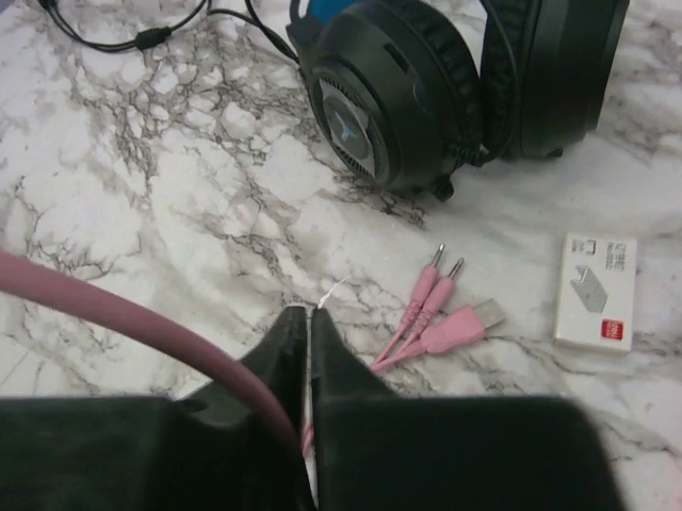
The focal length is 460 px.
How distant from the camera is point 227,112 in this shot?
0.346 metres

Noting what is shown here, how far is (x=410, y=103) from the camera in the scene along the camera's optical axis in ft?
0.663

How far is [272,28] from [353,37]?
0.194 metres

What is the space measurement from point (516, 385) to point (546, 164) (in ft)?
0.412

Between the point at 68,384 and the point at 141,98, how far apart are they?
23.3cm

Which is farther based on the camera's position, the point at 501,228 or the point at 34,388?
the point at 34,388

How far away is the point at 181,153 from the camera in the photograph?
0.341 meters

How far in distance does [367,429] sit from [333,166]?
0.278m

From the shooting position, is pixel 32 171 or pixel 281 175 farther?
pixel 32 171

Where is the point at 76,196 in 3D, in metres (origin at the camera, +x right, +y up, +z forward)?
(-0.207, 0.046, 0.353)

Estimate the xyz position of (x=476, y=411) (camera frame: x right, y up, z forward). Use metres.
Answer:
(0.010, -0.011, 0.033)

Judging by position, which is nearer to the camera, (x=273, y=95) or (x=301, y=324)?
(x=301, y=324)

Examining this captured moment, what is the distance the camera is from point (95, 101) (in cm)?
39.4

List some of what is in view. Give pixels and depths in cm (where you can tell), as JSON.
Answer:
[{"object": "pink plugs", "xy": [455, 330], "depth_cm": 23.0}, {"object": "pink cable", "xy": [31, 281]}, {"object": "small white box", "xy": [597, 293], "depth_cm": 21.5}]

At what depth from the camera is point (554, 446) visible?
0.032m

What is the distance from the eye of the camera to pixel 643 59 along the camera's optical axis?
0.276 metres

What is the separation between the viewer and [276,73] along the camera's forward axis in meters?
0.349

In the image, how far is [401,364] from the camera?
241 mm
